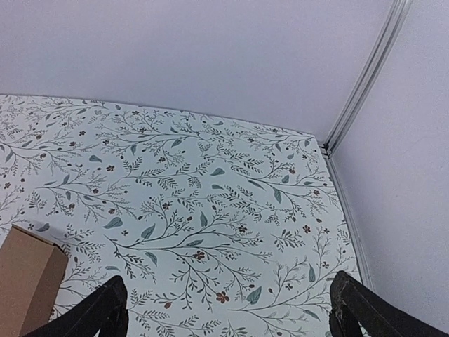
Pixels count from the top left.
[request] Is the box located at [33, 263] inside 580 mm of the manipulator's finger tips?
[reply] Yep
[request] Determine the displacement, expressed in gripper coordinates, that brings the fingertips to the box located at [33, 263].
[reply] Left 257 mm / down 126 mm / forward 94 mm
